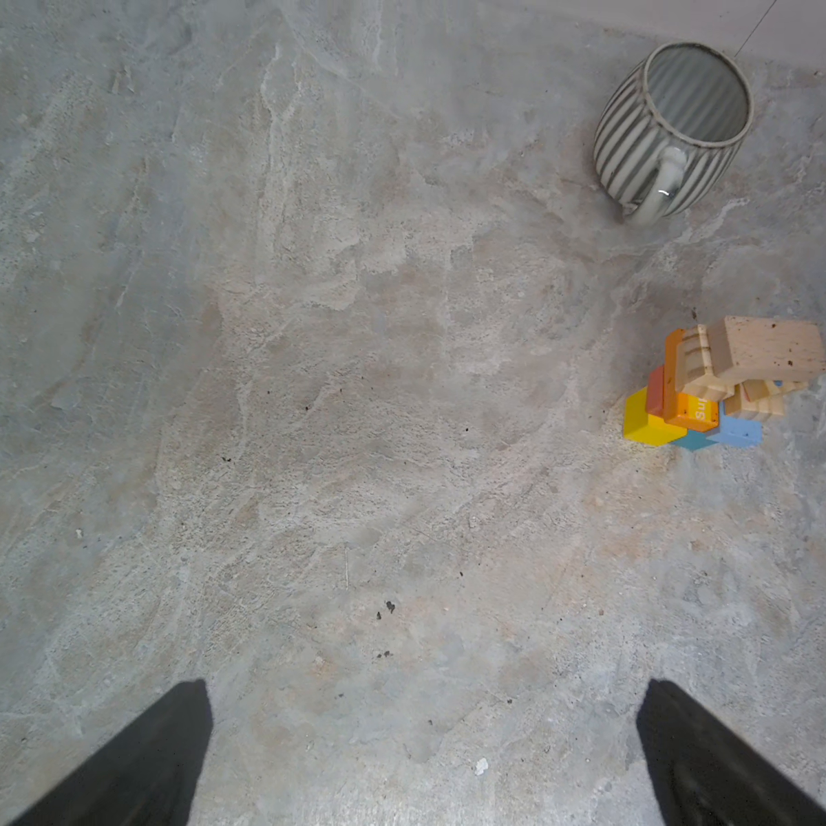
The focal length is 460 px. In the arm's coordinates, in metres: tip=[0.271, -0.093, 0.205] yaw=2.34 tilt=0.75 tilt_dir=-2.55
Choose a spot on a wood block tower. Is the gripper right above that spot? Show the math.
Wood block tower: at (738, 372)
Where the gripper would land: (367, 624)
Gap right in the picture ≈ 0.195 m
Gap up in the picture ≈ 0.125 m
Picture right, in the arm's axes = (cos(yaw), sin(yaw)) = (cos(2.34), sin(2.34)) = (-0.696, 0.718)
Picture up, in the arm's axes = (-sin(yaw), cos(yaw)) = (-0.718, -0.696)
Move = gap right × picture right + gap up × picture up = 0.195 × (-0.696, 0.718) + 0.125 × (-0.718, -0.696) = (-0.225, 0.053) m
New position = tip + move = (0.271, -0.093) + (-0.225, 0.053) = (0.046, -0.040) m
Distance to move = √((-0.225)² + 0.053²) = 0.231 m
Lined up (within 0.02 m)? 0.231 ≥ 0.02, so no
